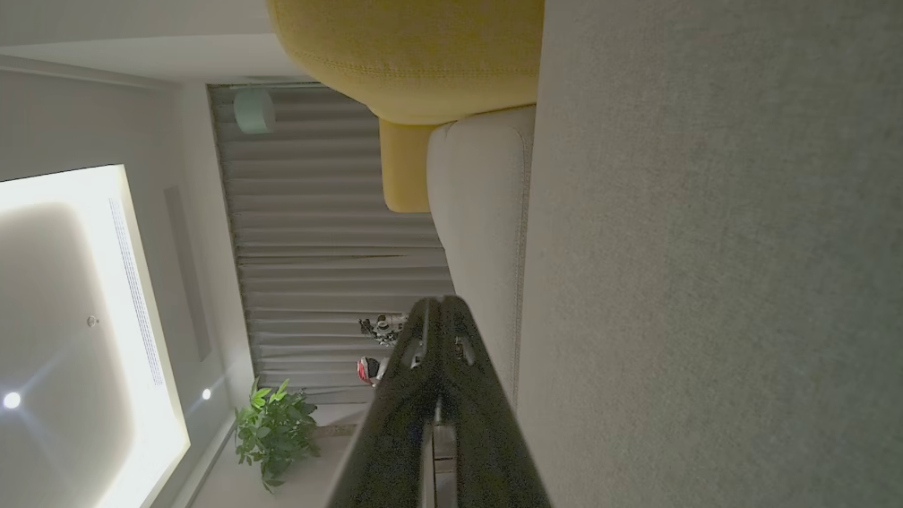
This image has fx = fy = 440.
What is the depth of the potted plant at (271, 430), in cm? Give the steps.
True span: about 66.5 cm
Edges: (239, 456), (307, 402)
Span in pixels = sqrt((307 - 239)^2 + (456 - 402)^2) = 87 px
Distance = focal length * true span / span in pixels = 440 * 66.5 / 87 = 336.3 cm
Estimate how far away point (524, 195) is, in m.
0.639
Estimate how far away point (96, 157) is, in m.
2.672
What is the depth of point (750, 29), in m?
0.144
